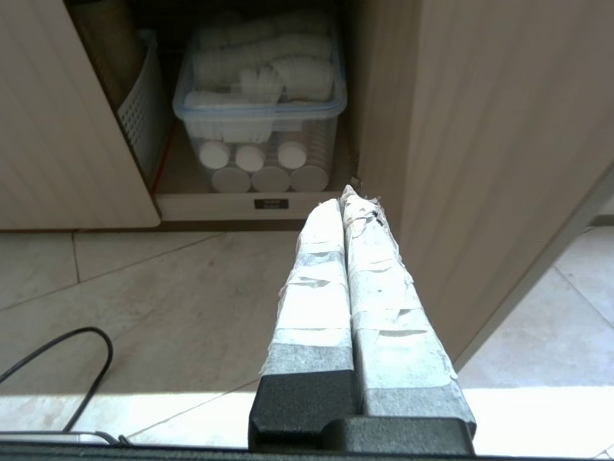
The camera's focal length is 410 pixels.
Q1. the depth at the surface at (579, 155) (cm)? Leave out the unit.
A1. 21.3

Q2. What is the distance between the surface at (550, 64) and the surface at (599, 432), measured point to point (cm)? Leave out the unit.
A2. 70.3

Q3. please estimate depth for the surface at (419, 252)
In cm, please. Leave out the unit.
A3. 47.5

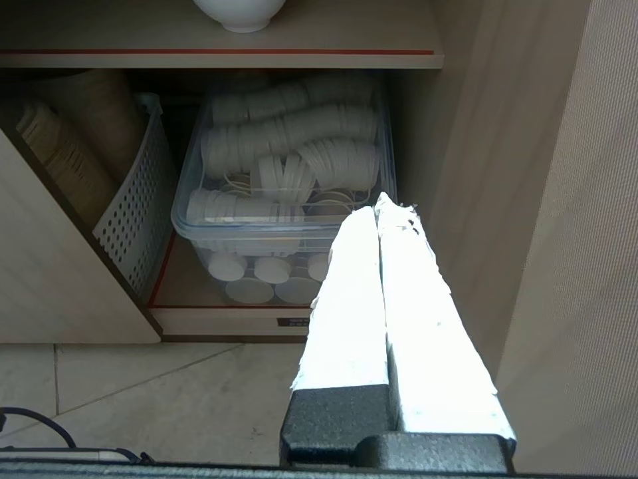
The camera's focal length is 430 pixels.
Q4. the depth at the surface at (362, 148) (cm)? Leave out the unit.
A4. 67.2

Q5. What is the distance between the surface at (362, 148) and the surface at (627, 139), measured point to point (cm)? Leave out the unit.
A5. 51.5

Q6. please estimate depth for the surface at (627, 139)
In cm, please. Leave out the unit.
A6. 17.1

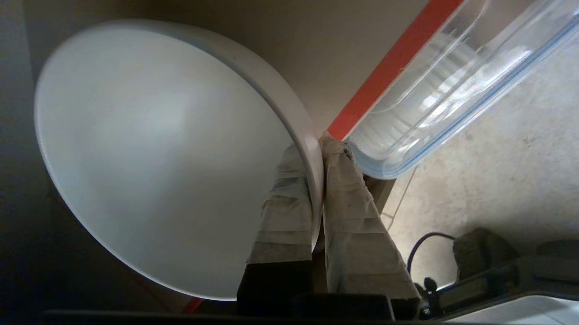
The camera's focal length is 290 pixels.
Q7. the depth at the surface at (66, 112) (cm)? Leave out the unit.
A7. 12.4

Q8. What is the distance between the surface at (178, 79) and the surface at (66, 112), measured point to point (cm)? Leave out the unit.
A8. 4.9

Q9. please estimate depth for the surface at (494, 50)
In cm, please. Leave out the unit.
A9. 26.2

